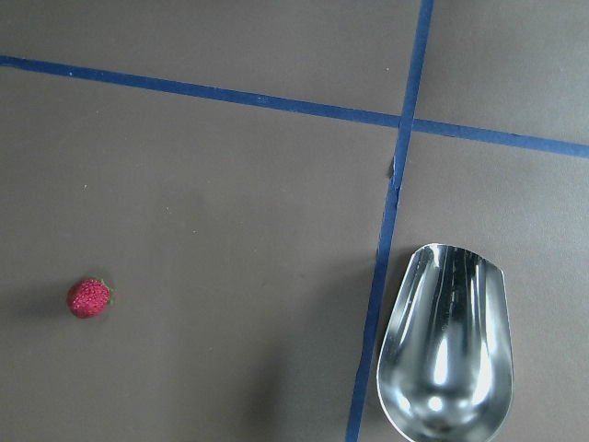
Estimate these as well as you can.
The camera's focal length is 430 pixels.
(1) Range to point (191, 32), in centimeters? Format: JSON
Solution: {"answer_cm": 36.1}
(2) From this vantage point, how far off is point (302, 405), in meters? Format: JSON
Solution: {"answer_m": 0.353}
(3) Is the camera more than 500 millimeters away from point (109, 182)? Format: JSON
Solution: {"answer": false}
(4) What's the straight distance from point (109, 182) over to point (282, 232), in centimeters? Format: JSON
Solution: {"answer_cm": 15.3}
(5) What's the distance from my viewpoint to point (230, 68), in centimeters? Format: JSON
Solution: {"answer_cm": 35.9}
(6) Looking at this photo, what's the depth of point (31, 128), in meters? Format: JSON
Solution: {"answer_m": 0.366}
